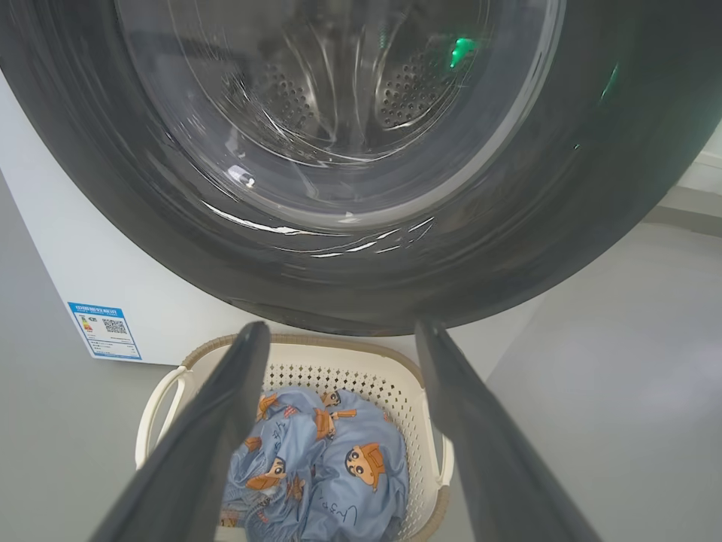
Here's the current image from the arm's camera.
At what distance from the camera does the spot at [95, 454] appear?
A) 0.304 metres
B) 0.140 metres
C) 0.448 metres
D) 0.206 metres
C
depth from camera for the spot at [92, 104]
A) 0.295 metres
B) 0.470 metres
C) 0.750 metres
A
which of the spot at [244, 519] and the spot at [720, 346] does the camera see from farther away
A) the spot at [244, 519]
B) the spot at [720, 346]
B
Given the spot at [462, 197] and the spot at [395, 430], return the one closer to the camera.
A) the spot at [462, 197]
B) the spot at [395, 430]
A
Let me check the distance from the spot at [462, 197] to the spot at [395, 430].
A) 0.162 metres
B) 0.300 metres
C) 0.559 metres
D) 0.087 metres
B
